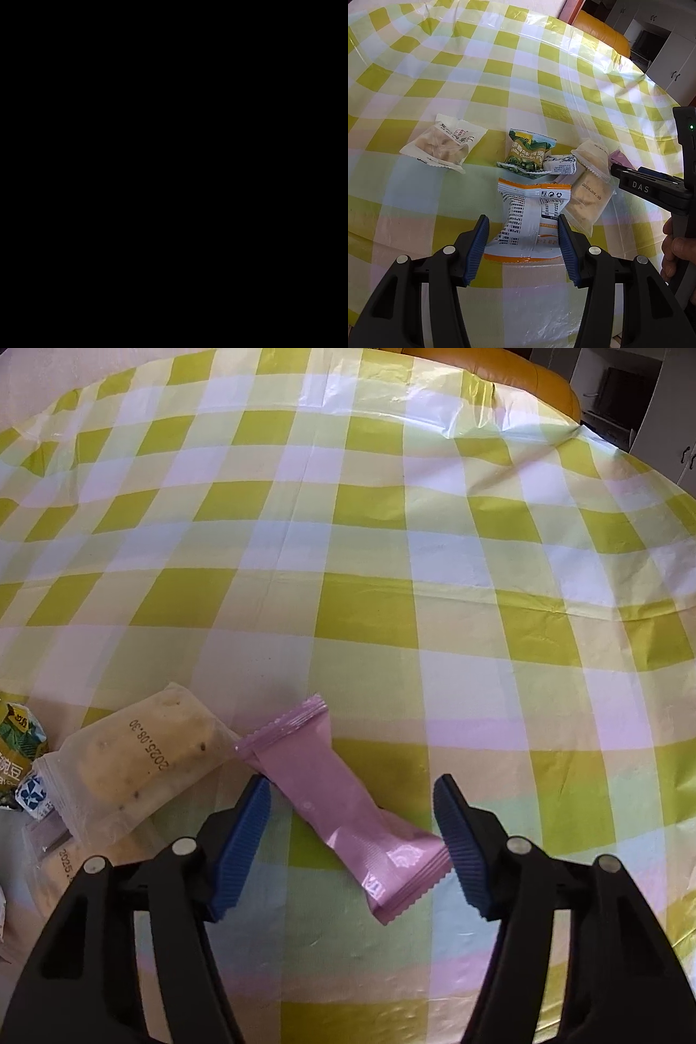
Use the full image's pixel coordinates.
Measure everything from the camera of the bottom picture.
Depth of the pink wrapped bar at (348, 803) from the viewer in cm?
~10.3 centimeters
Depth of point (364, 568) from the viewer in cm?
~19.9 centimeters
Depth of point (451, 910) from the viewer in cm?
~10.4 centimeters
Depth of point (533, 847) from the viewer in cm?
~6.9 centimeters
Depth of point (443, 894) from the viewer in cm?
~10.8 centimeters
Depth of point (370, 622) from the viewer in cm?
~17.7 centimeters
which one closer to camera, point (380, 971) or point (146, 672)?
point (380, 971)
